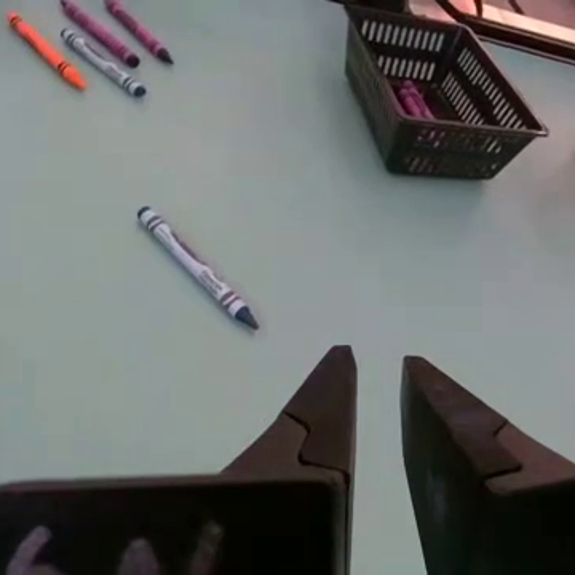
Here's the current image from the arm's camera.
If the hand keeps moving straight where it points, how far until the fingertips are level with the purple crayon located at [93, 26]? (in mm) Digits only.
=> 312
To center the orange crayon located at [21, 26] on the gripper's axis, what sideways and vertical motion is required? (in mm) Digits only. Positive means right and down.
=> (-220, -100)
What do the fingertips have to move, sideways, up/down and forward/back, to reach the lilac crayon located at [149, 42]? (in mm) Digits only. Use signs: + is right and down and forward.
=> (-147, -93, 317)
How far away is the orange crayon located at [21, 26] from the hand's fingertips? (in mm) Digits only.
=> 371
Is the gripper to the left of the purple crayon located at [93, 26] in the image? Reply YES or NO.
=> NO
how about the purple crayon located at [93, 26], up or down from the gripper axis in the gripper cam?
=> up
